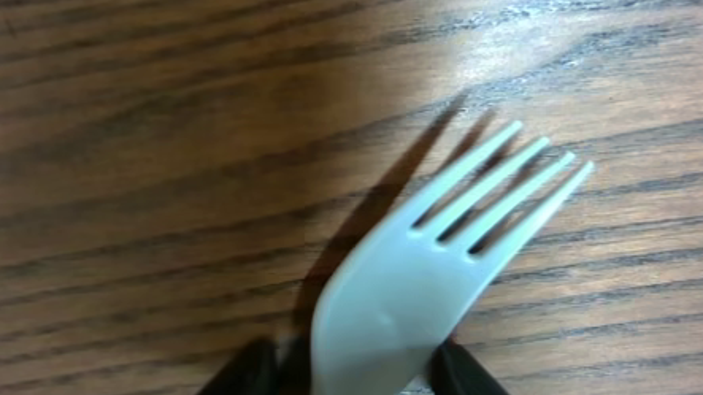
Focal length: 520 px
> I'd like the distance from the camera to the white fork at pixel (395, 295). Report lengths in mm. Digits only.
89
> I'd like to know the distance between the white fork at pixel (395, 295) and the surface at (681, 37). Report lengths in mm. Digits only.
62
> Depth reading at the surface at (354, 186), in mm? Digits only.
88
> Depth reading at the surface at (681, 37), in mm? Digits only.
79
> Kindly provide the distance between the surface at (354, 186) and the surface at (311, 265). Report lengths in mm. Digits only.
17
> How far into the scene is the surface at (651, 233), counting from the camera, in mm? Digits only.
90
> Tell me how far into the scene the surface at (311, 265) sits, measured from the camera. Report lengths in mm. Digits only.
93
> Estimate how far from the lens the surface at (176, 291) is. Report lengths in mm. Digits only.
95
